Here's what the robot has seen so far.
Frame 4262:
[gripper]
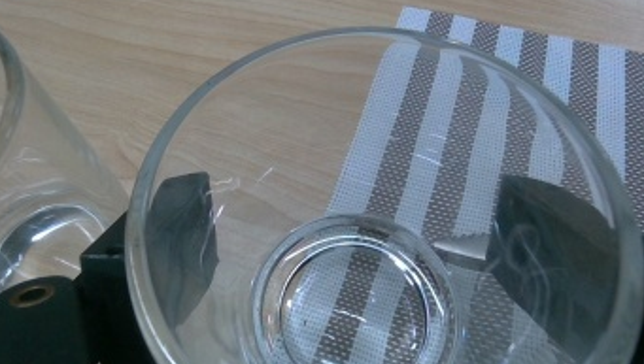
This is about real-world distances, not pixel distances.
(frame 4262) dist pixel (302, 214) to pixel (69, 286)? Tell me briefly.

Roughly 94 mm.

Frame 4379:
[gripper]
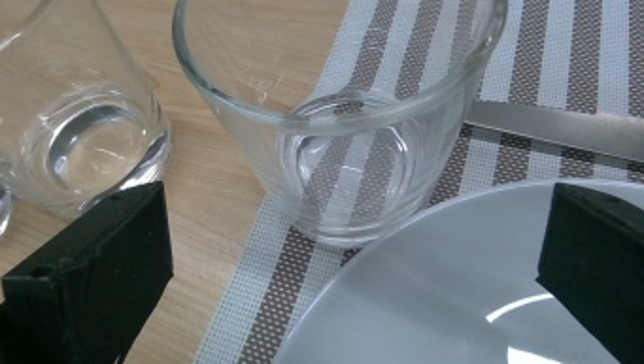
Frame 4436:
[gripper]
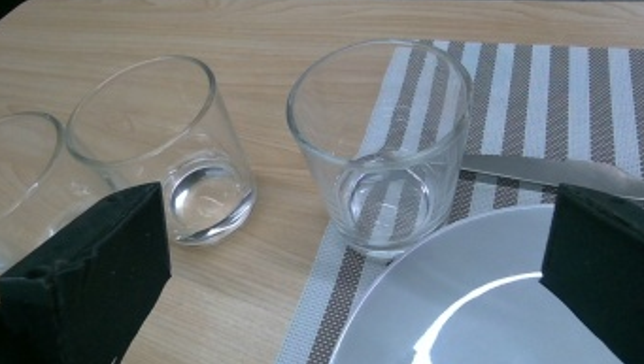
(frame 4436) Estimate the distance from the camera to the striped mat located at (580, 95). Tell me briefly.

That's 250 mm.

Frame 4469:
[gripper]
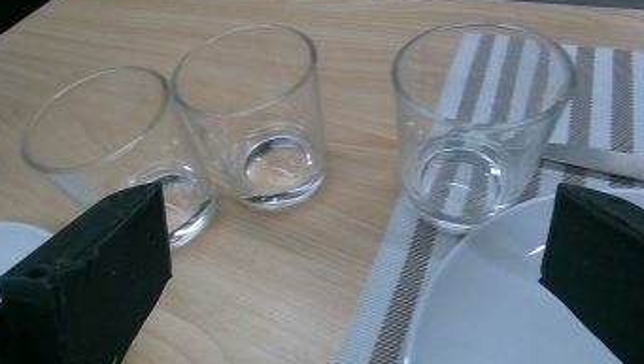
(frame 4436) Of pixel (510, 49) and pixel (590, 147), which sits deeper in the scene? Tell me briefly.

I think pixel (510, 49).

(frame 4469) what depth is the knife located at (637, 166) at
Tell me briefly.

Maybe 227 mm.

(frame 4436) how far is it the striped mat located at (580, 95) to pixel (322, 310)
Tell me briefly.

Straight line: 202 mm.

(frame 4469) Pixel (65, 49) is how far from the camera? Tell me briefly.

Looks like 414 mm.

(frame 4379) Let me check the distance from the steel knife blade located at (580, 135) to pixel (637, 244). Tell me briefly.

Approximately 105 mm.

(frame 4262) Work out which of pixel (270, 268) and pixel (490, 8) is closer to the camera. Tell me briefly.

pixel (270, 268)

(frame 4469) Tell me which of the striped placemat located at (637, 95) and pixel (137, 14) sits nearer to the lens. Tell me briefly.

It's the striped placemat located at (637, 95).

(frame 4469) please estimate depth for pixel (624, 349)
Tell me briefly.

Depth: 73 mm.

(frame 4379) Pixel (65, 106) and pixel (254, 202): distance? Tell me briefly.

73 mm

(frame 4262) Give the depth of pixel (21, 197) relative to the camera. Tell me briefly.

About 156 mm.

